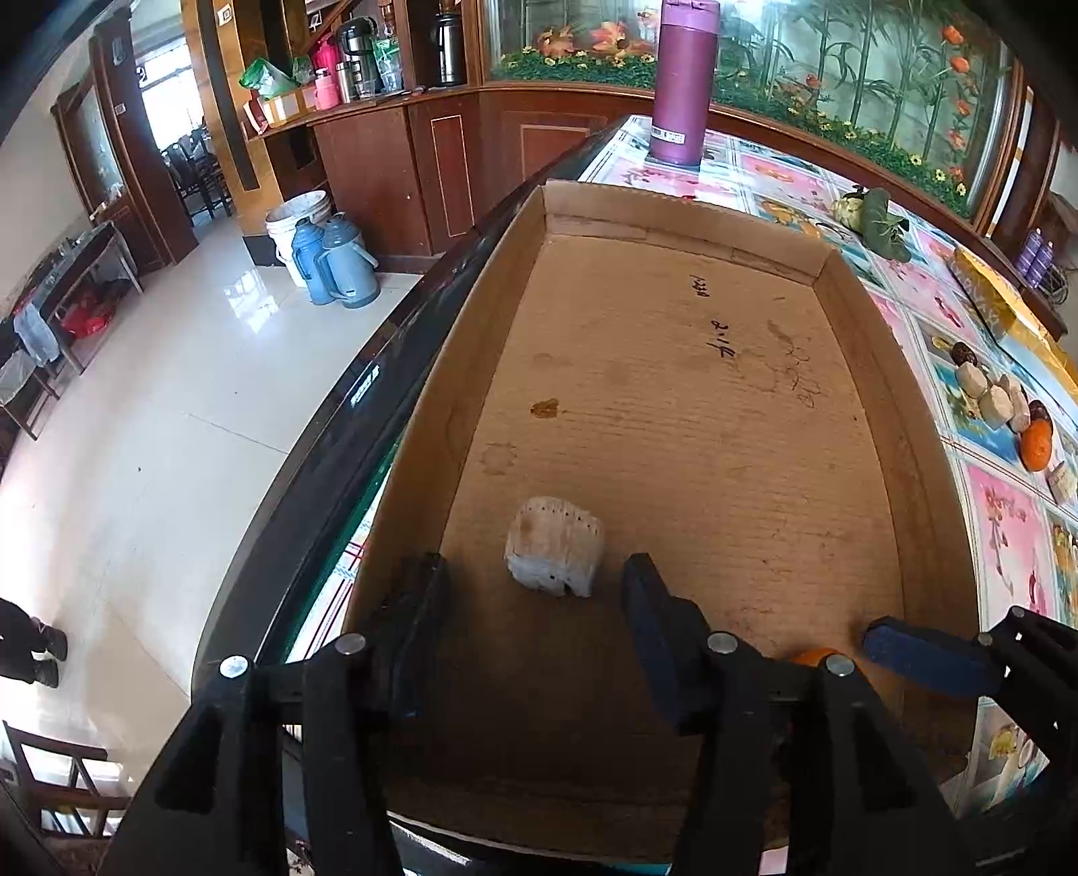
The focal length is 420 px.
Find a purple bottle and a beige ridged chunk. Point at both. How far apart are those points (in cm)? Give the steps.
Purple bottle: pixel (690, 120), depth ≈ 32.2 cm
Beige ridged chunk: pixel (556, 542), depth ≈ 11.1 cm
Difference across the image ≈ 42.4 cm
Depth difference = 32.2 − 11.1 = 21.1 cm
Straight-line distance = √(difference across the image² + depth difference²) = √(42.4² + 21.1²) = 47.4 cm
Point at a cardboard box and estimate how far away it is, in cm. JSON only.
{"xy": [690, 372], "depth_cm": 17.8}
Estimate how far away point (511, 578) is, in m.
0.131
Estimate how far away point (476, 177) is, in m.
1.234
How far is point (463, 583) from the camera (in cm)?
12.9
